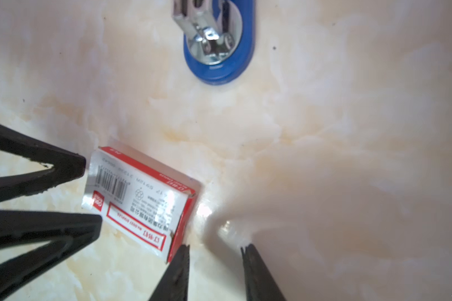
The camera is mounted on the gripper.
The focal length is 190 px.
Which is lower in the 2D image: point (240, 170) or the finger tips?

The finger tips

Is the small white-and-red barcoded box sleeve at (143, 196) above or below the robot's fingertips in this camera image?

Above

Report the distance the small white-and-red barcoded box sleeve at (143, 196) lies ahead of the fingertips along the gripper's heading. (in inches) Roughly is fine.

1 in

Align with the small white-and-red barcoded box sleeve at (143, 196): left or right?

Left

